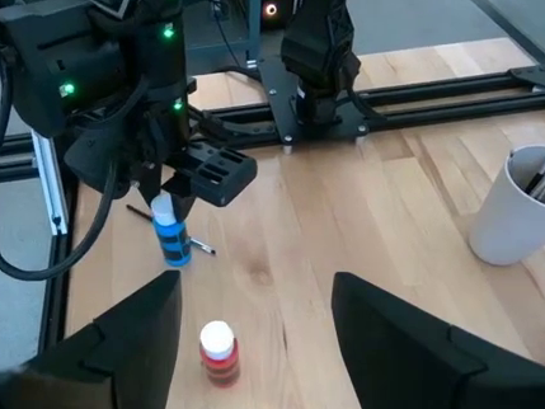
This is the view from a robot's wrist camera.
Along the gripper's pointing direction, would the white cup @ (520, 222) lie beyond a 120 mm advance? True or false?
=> True.
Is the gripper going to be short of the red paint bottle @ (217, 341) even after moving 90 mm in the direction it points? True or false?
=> True.
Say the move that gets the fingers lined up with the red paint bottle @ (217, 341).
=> Getting the TCP in line with the red paint bottle @ (217, 341) takes 15 mm left and 154 mm down.
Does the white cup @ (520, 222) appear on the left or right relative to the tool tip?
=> To reach the white cup @ (520, 222), the hand has to go right.
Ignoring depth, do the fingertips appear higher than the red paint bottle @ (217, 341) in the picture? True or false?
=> True.
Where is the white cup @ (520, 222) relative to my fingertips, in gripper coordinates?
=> Using the gripper's own axes, the move from the fingertips to the white cup @ (520, 222) is 280 mm right, 89 mm down and 278 mm forward.
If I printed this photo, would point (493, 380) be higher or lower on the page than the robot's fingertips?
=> In the photo, point (493, 380) appears lower than the robot's fingertips.
